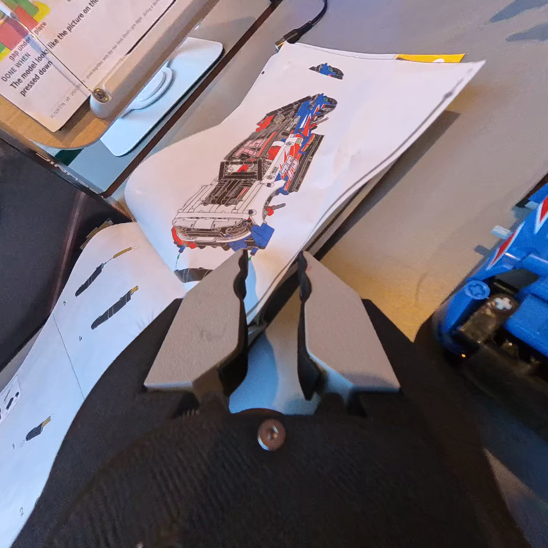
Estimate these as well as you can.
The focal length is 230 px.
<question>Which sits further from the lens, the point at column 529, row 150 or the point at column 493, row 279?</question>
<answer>point at column 529, row 150</answer>
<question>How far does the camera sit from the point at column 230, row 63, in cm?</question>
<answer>31.2</answer>
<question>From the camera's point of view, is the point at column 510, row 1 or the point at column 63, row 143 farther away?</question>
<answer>point at column 63, row 143</answer>
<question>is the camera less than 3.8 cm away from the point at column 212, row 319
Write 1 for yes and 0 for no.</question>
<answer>0</answer>
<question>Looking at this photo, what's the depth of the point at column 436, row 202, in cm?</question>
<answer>15.0</answer>
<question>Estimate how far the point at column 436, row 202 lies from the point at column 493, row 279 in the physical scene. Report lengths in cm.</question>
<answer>7.2</answer>
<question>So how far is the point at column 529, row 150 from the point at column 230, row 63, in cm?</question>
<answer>34.7</answer>
